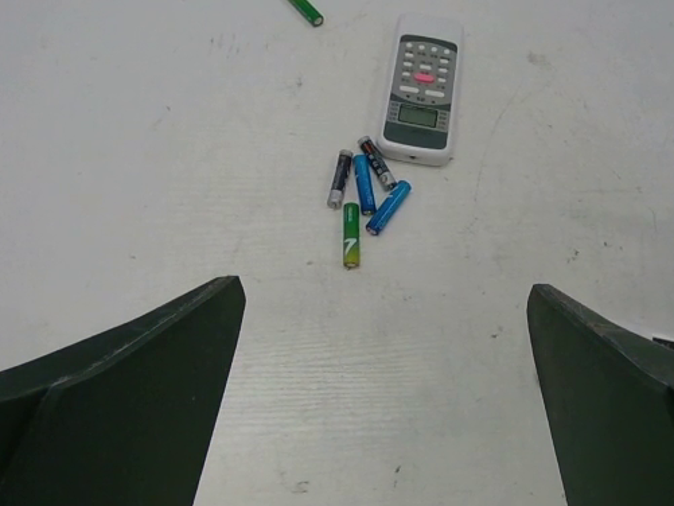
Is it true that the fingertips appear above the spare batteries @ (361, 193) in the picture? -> No.
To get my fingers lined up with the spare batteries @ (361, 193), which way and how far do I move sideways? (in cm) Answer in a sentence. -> Lining my fingers up with the spare batteries @ (361, 193) takes a sideways move of 2.4 centimetres left.
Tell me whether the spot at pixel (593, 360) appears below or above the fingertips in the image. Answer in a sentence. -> The spot at pixel (593, 360) appears below the fingertips in the image.
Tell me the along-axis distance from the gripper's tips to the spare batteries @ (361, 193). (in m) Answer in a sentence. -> The gripper's remaining advance to be level with the spare batteries @ (361, 193) is 0.163 metres.
